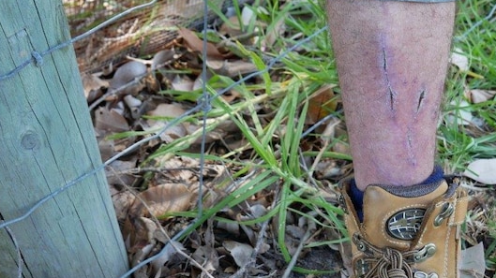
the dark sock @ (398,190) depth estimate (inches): 37.7
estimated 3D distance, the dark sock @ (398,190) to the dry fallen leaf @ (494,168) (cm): 37.2
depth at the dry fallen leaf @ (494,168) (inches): 51.4
